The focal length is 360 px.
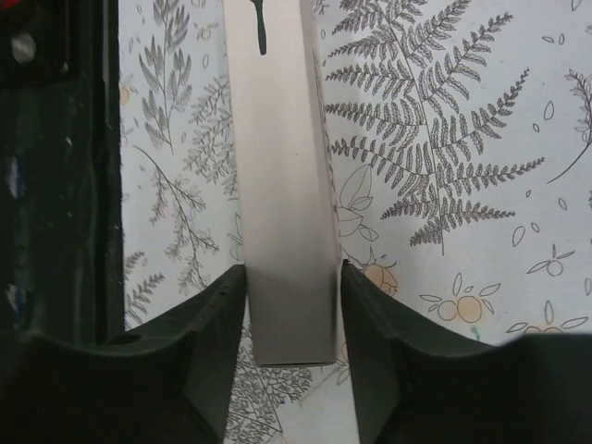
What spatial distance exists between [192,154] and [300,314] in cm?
12.6

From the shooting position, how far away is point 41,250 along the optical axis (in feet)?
0.80

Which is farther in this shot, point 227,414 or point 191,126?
point 191,126

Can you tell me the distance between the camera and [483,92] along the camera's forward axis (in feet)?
0.57

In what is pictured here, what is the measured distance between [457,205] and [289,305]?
0.322 ft

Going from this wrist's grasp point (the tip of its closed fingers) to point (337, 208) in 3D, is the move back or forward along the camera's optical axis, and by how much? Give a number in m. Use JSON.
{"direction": "forward", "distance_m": 0.042}

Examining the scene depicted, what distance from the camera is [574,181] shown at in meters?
0.16

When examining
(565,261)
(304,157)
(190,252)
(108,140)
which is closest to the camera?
(304,157)

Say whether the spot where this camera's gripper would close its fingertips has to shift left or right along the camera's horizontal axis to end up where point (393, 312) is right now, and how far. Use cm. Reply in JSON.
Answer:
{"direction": "right", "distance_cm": 2.7}

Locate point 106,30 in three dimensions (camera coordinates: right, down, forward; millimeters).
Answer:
(-125, -129, 237)

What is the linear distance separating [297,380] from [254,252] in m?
0.09

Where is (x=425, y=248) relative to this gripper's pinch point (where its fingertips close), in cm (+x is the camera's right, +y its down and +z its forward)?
(6.5, -0.8, 3.0)

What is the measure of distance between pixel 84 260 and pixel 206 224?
0.09m

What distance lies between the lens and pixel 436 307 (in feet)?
0.58

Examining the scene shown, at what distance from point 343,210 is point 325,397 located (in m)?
0.10

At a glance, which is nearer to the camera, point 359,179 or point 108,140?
point 359,179

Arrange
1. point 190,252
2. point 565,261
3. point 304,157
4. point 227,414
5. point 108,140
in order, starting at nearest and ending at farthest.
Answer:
point 227,414 < point 304,157 < point 565,261 < point 190,252 < point 108,140

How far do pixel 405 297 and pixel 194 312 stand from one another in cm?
11.9

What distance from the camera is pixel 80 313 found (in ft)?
0.77

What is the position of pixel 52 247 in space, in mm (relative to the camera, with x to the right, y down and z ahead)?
(-165, 14, 243)

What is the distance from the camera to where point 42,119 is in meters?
0.25

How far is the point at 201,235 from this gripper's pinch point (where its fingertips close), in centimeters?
8.4

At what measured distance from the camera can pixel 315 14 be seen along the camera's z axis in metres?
0.20

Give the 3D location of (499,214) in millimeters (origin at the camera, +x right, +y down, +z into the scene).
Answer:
(96, -6, 171)

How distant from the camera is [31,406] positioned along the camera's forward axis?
3.6cm

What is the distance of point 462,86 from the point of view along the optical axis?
178mm

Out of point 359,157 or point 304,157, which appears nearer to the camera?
point 304,157
